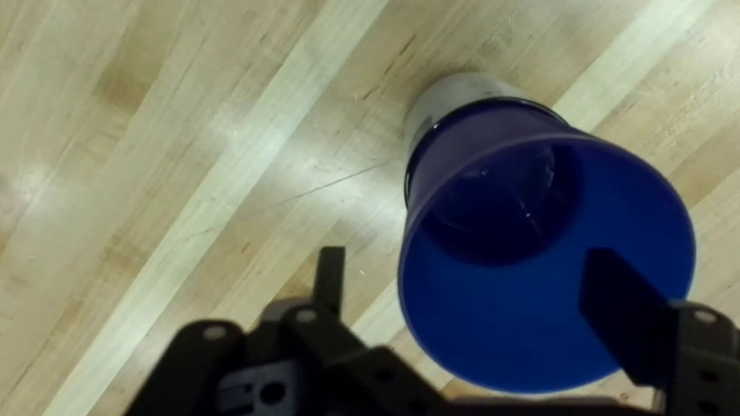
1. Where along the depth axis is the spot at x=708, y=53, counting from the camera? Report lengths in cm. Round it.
approx. 29 cm
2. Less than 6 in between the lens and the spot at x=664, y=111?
nope
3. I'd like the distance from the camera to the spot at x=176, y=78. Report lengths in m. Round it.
approx. 0.31 m
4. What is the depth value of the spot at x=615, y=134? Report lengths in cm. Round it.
approx. 31 cm
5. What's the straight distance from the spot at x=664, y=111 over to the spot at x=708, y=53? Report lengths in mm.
approx. 35 mm
